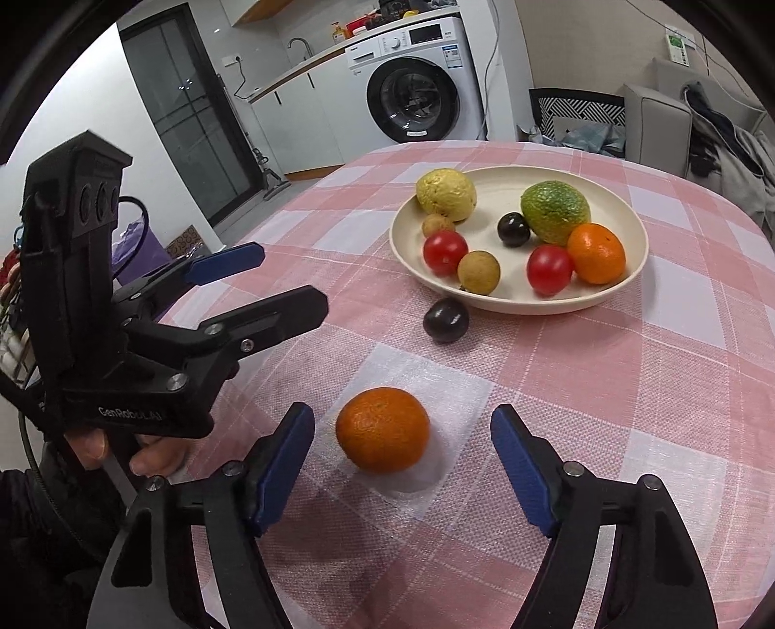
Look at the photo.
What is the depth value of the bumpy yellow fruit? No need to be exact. About 21 cm
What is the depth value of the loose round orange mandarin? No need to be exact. About 11 cm
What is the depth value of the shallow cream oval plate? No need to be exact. About 25 cm
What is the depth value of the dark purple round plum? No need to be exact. About 16 cm
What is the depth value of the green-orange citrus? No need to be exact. About 16 cm
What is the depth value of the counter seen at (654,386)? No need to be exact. About 11 cm
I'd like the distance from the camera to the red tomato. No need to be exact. About 18 cm
